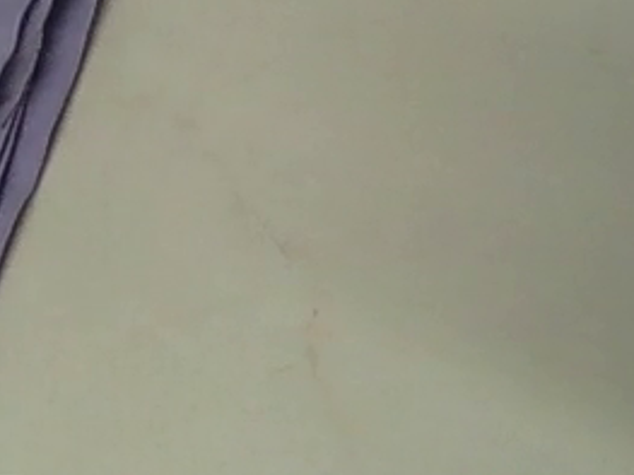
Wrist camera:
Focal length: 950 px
Distance from camera: which is greater, the surface at (71,290) or the surface at (514,461)? The surface at (71,290)
How far is the surface at (232,121) from where the picture was taken? Approx. 241mm
In three-dimensional space, how far apart are the surface at (71,290) and the surface at (319,295)? Approx. 70mm
